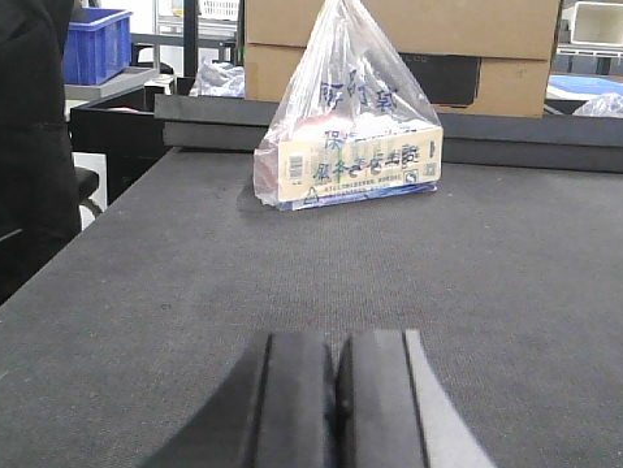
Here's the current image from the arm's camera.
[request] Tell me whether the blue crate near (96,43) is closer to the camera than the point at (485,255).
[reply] Nope
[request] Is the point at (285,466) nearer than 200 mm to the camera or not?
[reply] Yep
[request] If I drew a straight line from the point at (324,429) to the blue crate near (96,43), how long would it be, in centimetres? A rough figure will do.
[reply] 158
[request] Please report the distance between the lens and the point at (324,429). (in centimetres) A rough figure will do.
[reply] 9
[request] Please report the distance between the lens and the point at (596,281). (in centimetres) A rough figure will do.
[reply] 58
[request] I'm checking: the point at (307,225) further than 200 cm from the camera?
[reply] Nope
